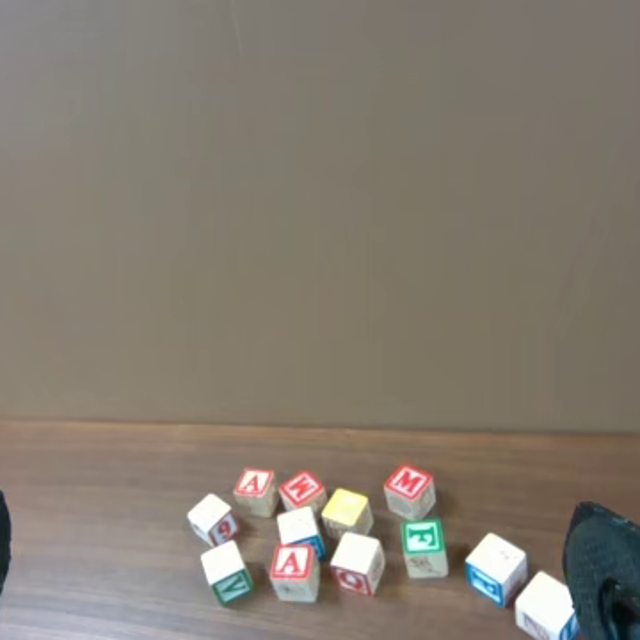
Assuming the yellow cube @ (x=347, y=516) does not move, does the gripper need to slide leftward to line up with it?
no

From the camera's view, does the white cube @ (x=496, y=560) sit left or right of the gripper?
right

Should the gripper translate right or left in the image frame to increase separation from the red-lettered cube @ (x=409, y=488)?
left

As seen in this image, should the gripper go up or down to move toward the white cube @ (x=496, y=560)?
down

